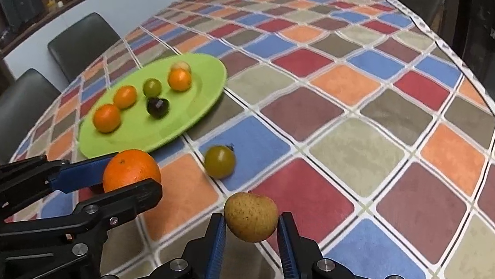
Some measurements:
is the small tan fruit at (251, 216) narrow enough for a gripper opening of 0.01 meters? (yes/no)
no

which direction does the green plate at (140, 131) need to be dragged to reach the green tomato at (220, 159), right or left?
right

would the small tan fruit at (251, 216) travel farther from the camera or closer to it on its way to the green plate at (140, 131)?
farther

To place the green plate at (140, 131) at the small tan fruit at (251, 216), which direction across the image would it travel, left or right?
right

